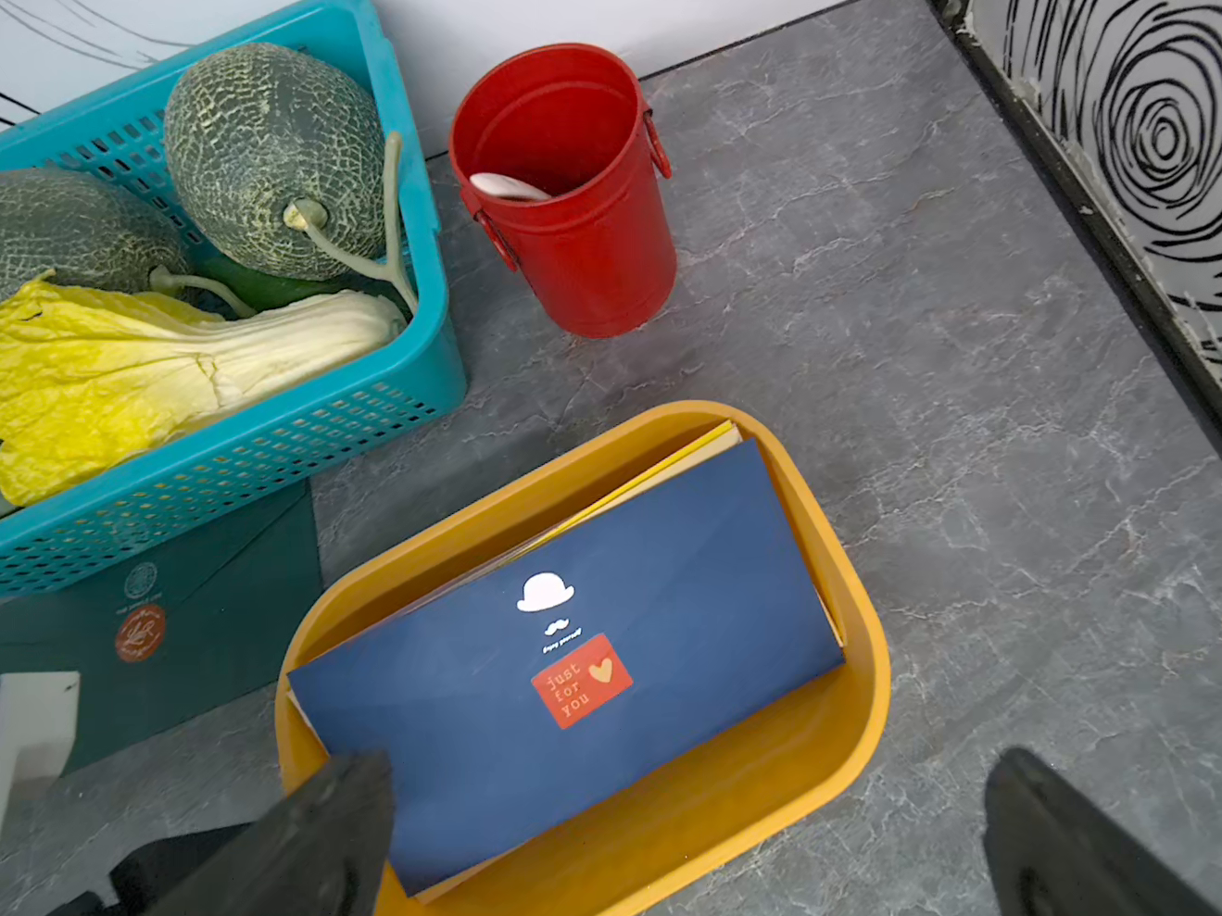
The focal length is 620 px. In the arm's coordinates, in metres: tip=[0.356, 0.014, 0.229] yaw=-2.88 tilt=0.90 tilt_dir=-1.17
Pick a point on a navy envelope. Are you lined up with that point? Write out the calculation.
Navy envelope: at (686, 578)
Going straight down, the gripper lands at: (763, 748)
Offset right in the image ≈ -0.029 m
Offset up in the image ≈ 0.064 m
Image right, in the arm's axes = (cos(yaw), sin(yaw)) = (cos(-2.88), sin(-2.88)) = (-0.966, -0.259)
Image up, in the arm's axes = (-sin(yaw), cos(yaw)) = (0.259, -0.966)
Move = offset right · image right + offset up · image up = -0.029 · (-0.966, -0.259) + 0.064 · (0.259, -0.966) = (0.045, -0.054) m
Target = tip + move = (0.356, 0.014) + (0.045, -0.054) = (0.401, -0.040) m
Length of the move = √(0.045² + (-0.054)²) = 0.070 m
Lined up (within 0.02 m)? 0.070 ≥ 0.02, so no
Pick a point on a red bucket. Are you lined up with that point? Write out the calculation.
Red bucket: at (557, 119)
Going straight down, the gripper lands at: (763, 748)
Offset right in the image ≈ -0.097 m
Offset up in the image ≈ 0.293 m
Image right, in the arm's axes = (cos(yaw), sin(yaw)) = (cos(-2.88), sin(-2.88)) = (-0.966, -0.259)
Image up, in the arm's axes = (-sin(yaw), cos(yaw)) = (0.259, -0.966)
Move = offset right · image right + offset up · image up = -0.097 · (-0.966, -0.259) + 0.293 · (0.259, -0.966) = (0.170, -0.258) m
Target = tip + move = (0.356, 0.014) + (0.170, -0.258) = (0.526, -0.244) m
Length of the move = √(0.170² + (-0.258)²) = 0.309 m
Lined up (within 0.02 m)? 0.309 ≥ 0.02, so no
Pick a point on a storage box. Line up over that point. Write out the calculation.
Storage box: at (587, 875)
Going straight down, the gripper lands at: (763, 748)
Offset right in the image ≈ -0.073 m
Offset up in the image ≈ -0.046 m
Image right, in the arm's axes = (cos(yaw), sin(yaw)) = (cos(-2.88), sin(-2.88)) = (-0.966, -0.259)
Image up, in the arm's axes = (-sin(yaw), cos(yaw)) = (0.259, -0.966)
Move = offset right · image right + offset up · image up = -0.073 · (-0.966, -0.259) + (-0.046) · (0.259, -0.966) = (0.059, 0.063) m
Target = tip + move = (0.356, 0.014) + (0.059, 0.063) = (0.415, 0.077) m
Length of the move = √(0.059² + 0.063²) = 0.086 m
Lined up already (within 0.02 m)? 0.086 ≥ 0.02, so no
